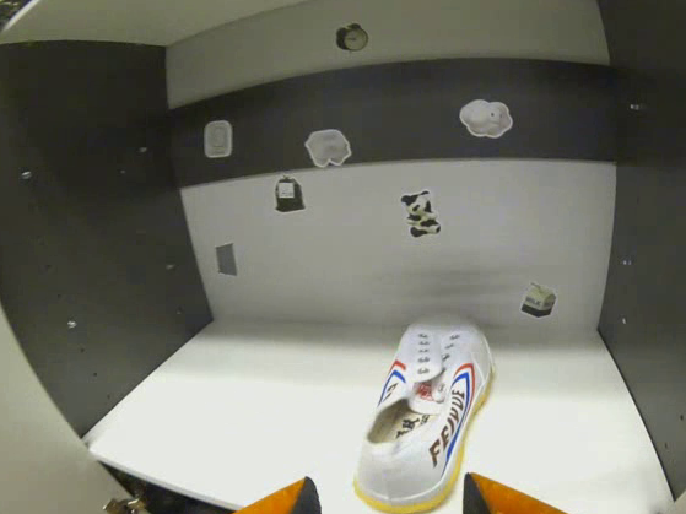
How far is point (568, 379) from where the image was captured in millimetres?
296

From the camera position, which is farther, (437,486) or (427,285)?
(427,285)

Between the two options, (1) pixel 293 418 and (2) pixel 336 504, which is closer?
(2) pixel 336 504

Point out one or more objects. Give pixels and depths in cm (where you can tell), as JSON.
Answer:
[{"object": "shelved shoe", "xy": [425, 417]}, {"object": "white shelf", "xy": [210, 417], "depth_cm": 31.0}]

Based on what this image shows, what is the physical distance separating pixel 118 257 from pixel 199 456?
230 millimetres

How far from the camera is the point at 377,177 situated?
38.9cm

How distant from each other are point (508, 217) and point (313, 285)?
0.23 metres

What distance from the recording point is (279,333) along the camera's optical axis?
458mm

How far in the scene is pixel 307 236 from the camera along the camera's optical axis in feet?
1.42

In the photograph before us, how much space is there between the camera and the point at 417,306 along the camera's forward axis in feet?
1.42

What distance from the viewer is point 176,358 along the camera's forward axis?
419mm

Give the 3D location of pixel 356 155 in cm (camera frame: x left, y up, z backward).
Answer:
(-1.2, 11.8, -38.6)

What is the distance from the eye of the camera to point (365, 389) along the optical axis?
332 millimetres

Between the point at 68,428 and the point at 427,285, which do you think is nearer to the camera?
the point at 68,428

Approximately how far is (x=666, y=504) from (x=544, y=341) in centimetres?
24.4

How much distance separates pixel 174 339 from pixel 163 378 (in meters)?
0.07

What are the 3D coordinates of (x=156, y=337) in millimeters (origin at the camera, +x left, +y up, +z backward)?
(215, -97, -402)

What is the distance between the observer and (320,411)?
1.007 ft
